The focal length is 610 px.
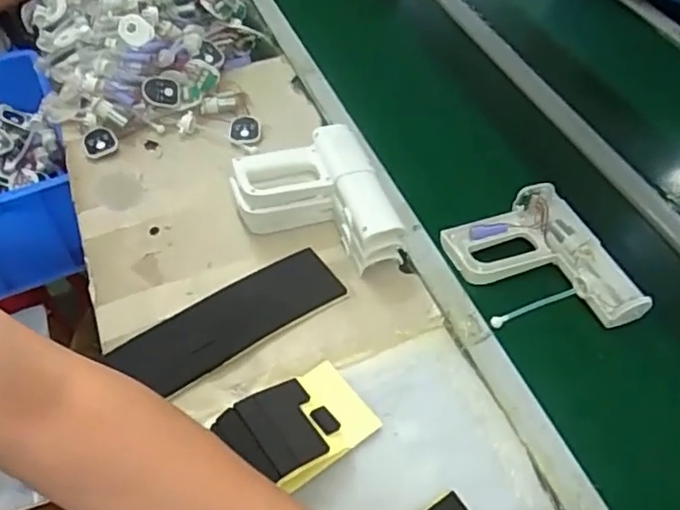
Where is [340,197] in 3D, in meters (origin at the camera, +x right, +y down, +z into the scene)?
(0.000, -0.075, 0.793)

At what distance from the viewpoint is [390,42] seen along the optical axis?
121.7cm

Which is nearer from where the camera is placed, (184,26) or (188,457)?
(188,457)

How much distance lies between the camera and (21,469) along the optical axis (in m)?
0.346

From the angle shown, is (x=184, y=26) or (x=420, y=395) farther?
(x=184, y=26)

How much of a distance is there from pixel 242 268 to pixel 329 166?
18.4cm

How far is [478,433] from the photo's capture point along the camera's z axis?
69.1 cm

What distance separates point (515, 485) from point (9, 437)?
20.03 inches

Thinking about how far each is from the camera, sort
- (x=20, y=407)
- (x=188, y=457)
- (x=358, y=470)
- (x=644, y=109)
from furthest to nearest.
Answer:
(x=644, y=109) > (x=358, y=470) > (x=188, y=457) > (x=20, y=407)

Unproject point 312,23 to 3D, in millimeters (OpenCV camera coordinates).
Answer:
(-59, -503, 1323)

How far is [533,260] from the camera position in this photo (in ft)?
2.664

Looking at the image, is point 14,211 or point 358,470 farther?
point 14,211

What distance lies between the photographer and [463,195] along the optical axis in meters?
1.488

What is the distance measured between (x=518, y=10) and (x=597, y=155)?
36.2cm

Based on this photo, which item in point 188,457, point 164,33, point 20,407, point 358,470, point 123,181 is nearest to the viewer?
point 20,407

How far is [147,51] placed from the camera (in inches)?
39.42

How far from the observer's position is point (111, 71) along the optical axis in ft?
3.313

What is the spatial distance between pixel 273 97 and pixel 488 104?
478 mm

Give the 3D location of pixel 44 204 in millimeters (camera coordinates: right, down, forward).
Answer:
(-476, -82, 979)

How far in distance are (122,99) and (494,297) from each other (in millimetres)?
657

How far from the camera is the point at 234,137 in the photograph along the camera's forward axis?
0.979 metres

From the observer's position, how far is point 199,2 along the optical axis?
42.54 inches

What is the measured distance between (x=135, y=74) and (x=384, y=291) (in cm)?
56.7
